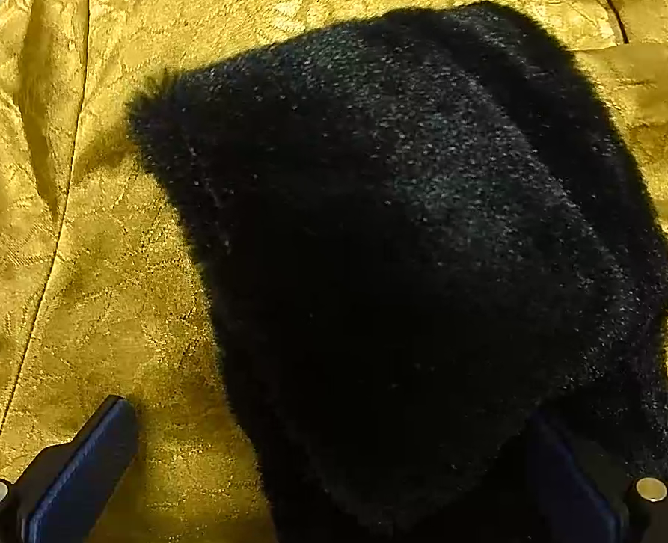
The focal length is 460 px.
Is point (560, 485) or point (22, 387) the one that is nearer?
point (560, 485)

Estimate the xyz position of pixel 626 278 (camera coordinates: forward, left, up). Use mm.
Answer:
(87, -64, -2)

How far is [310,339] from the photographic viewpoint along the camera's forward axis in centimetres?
8.9

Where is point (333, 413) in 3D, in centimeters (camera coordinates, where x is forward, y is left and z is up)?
(8.9, 0.0, -2.8)

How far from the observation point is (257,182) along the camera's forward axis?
8.8 cm

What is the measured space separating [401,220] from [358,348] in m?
0.03

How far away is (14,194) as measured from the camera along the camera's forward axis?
11.2 cm

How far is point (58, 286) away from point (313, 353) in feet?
0.25

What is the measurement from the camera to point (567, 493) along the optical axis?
75 mm

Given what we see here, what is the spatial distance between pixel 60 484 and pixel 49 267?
65 millimetres

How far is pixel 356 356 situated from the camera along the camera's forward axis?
0.09 metres

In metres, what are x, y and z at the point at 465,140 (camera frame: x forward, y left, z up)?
(0.085, -0.026, 0.025)

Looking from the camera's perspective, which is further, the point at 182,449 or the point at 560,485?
the point at 182,449

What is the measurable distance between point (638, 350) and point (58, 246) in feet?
0.49

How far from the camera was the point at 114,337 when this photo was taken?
110 mm

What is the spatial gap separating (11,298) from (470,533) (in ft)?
0.45

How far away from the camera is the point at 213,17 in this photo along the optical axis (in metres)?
0.11

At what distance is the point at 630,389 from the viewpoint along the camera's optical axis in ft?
0.29

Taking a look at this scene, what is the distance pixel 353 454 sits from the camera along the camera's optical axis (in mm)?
88
